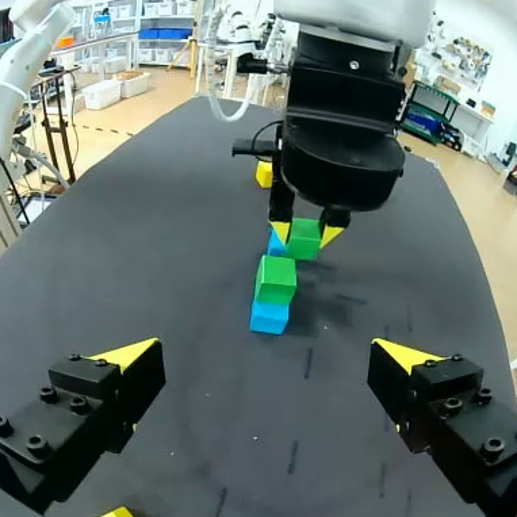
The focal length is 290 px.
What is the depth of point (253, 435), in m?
0.190
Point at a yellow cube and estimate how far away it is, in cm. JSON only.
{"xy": [263, 171], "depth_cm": 41.4}
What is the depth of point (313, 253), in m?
0.284
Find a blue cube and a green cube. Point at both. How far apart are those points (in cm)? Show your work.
Blue cube: at (270, 320), depth: about 24.4 cm
Green cube: at (275, 276), depth: about 23.4 cm
Difference across the image: about 4.0 cm
Depth difference = 24.4 - 23.4 = 1.0 cm
Straight-line distance = sqrt(difference across the image^2 + depth difference^2) = sqrt(4.0^2 + 1.0^2) = 4.1 cm
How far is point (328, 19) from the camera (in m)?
0.108
